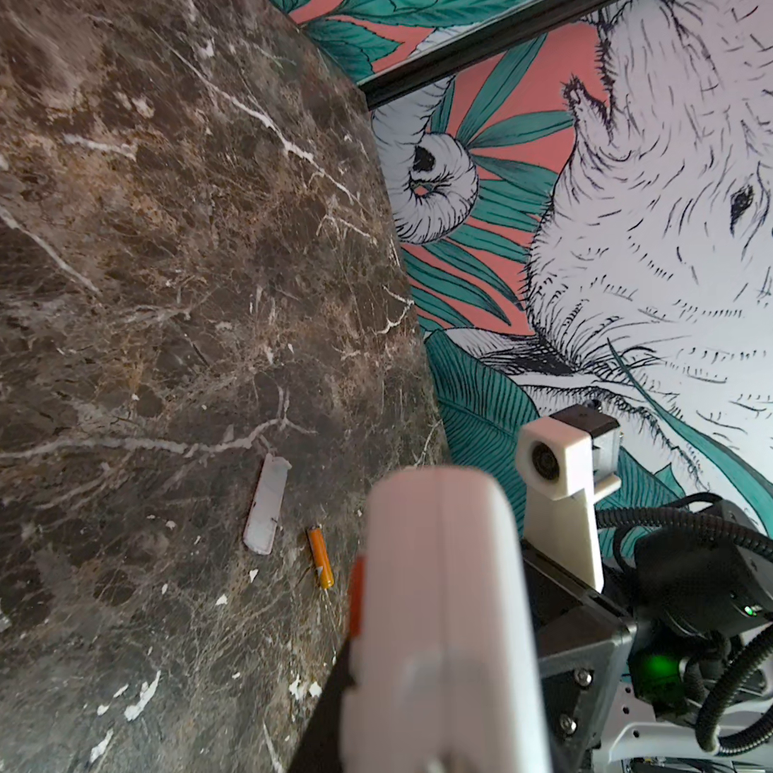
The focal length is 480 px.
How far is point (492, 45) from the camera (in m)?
0.704
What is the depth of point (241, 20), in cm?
42.0
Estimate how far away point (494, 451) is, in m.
0.802
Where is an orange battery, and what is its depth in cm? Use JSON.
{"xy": [316, 531], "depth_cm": 36.0}
